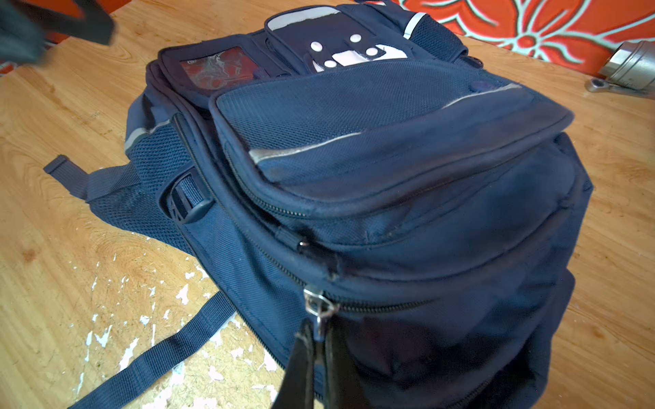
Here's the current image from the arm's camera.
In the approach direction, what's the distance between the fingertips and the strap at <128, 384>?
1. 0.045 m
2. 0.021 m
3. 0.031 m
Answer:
1.
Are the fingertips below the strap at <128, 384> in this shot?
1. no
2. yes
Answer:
1.
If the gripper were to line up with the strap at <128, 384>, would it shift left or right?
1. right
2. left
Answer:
2.
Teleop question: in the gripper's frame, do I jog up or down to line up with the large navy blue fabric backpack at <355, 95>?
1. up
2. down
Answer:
1.
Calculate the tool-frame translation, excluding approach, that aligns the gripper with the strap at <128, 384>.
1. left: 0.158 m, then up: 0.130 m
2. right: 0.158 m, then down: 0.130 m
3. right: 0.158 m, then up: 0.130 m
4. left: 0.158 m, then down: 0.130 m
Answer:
4.
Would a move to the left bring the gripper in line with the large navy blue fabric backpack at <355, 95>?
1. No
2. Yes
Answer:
1.
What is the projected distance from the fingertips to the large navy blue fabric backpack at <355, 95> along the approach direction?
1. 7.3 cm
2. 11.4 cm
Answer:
2.
